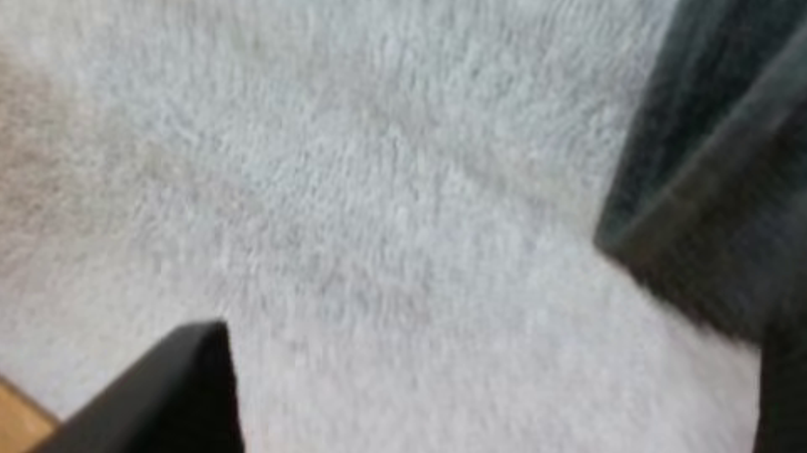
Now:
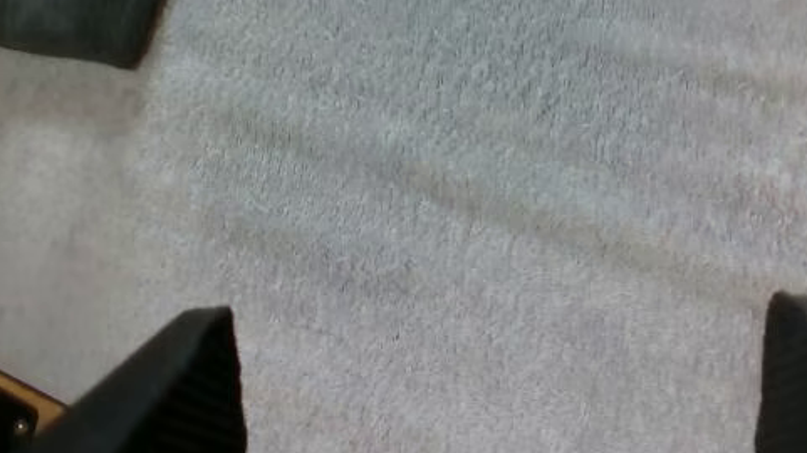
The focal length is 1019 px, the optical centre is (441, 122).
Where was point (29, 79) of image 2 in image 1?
out of view
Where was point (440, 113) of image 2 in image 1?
[478, 24]
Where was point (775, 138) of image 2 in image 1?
out of view
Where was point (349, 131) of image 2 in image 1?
[316, 29]
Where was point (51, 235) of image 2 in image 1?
out of view
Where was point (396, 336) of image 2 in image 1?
[412, 390]
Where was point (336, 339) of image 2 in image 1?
[318, 368]
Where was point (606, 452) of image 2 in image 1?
out of view
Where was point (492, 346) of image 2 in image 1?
[573, 452]
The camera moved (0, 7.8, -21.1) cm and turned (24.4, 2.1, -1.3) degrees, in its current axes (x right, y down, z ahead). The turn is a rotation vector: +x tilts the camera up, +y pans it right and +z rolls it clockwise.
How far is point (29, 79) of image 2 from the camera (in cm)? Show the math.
Match in image 1: out of view, so can't triangulate
Depth ≈ 56.4 cm
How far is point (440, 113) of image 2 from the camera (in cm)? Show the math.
Match in image 1: (478, 24)
Lens distortion: small
Without the rotation = (478, 24) rotated by (-24.4, -2.1, 1.3) degrees = (438, 471)
Shift in y = 471 − 113 = 358 px
Pixels from centre = 471 − 122 = 349 px
Depth = (focal length × move down − pixels from centre × move ahead) / shift = (1019 × 7.8 − 349 × (-21.1)) / 358 = (7948.2 − (-7363.9)) / 358 = 15312.1 / 358 = 42.8 cm
